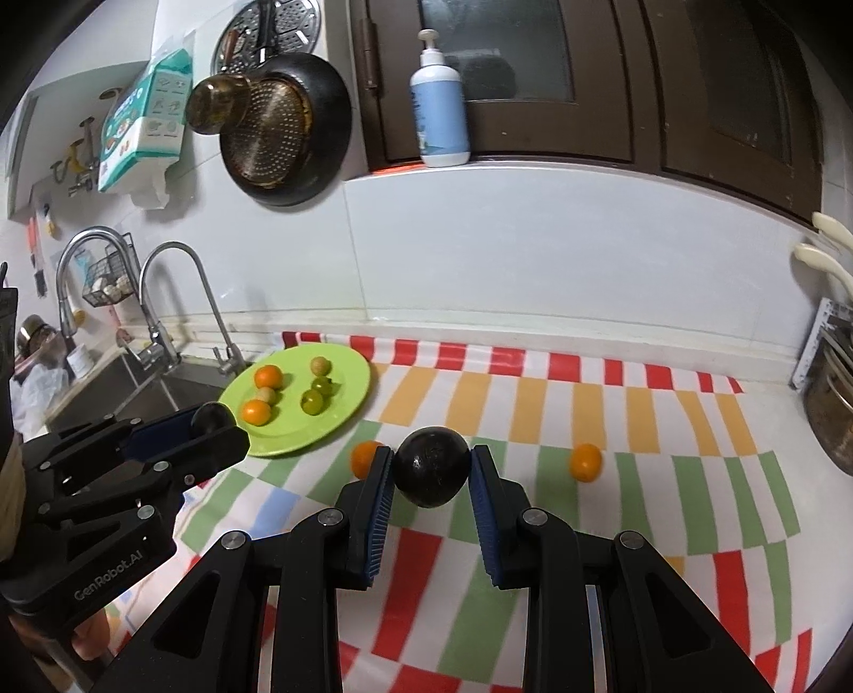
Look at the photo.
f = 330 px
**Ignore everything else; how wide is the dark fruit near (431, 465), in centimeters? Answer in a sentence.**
Side to side, the width of the dark fruit near (431, 465) is about 3 centimeters.

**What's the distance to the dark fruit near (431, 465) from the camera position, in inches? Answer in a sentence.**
The camera is separated from the dark fruit near (431, 465) by 4 inches.

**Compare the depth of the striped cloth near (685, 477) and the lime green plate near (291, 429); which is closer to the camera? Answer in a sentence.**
Out of the striped cloth near (685, 477) and the lime green plate near (291, 429), closest to the camera is the striped cloth.

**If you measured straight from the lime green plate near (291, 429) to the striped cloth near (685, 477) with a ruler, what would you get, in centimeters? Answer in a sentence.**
The distance of the lime green plate near (291, 429) from the striped cloth near (685, 477) is about 43 centimeters.

